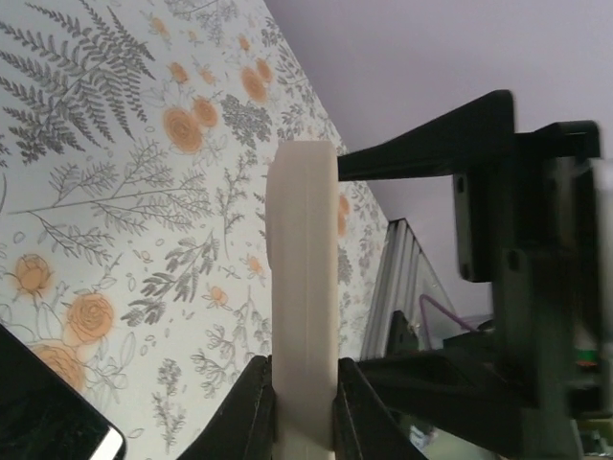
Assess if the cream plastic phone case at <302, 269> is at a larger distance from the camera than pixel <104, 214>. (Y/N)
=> N.
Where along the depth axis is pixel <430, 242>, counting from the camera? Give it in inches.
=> It's about 30.8 inches away.
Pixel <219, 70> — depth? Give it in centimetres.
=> Somewhere near 41.5 centimetres.
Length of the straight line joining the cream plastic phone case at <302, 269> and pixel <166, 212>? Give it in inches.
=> Straight line: 10.0 inches.
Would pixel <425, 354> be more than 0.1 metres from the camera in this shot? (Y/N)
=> Y.
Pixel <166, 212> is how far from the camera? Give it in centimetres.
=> About 30.5 centimetres.
